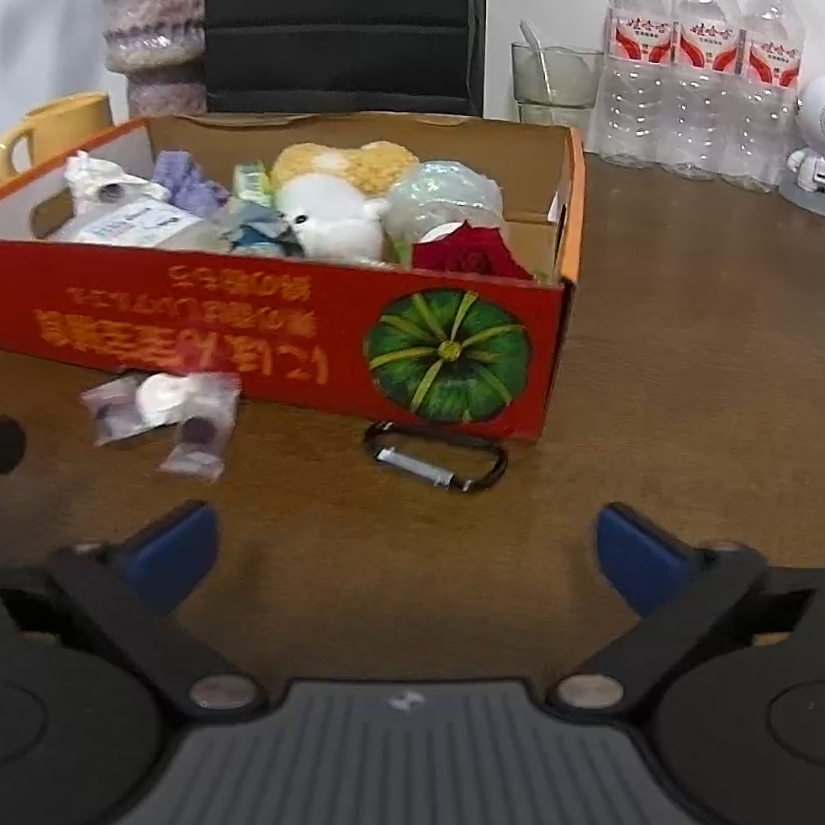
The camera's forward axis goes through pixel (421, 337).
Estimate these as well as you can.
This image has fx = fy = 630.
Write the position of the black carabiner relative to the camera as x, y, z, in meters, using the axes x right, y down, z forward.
(-0.011, 0.035, 0.233)
